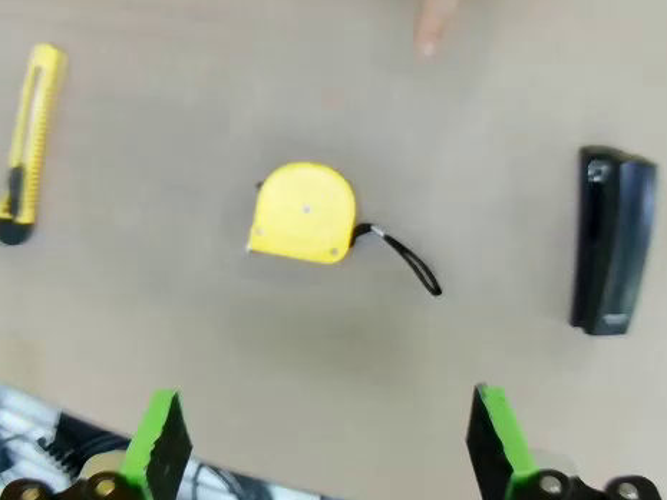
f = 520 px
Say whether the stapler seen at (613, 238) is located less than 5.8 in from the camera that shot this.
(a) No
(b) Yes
a
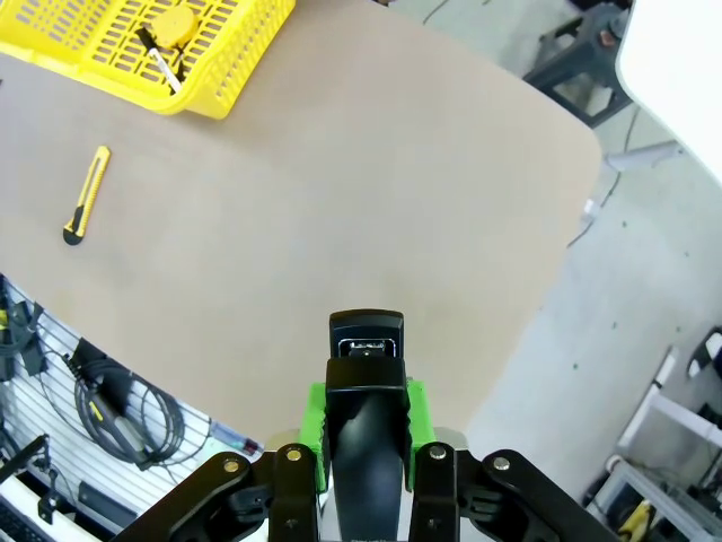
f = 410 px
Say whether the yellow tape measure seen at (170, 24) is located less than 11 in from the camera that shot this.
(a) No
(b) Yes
a
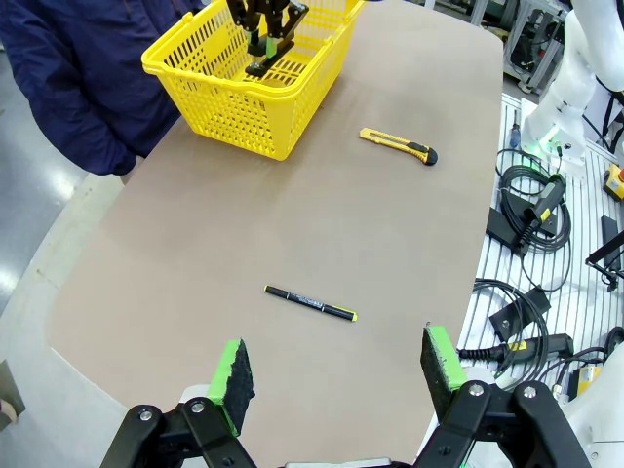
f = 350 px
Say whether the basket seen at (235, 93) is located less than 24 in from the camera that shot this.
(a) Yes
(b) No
a
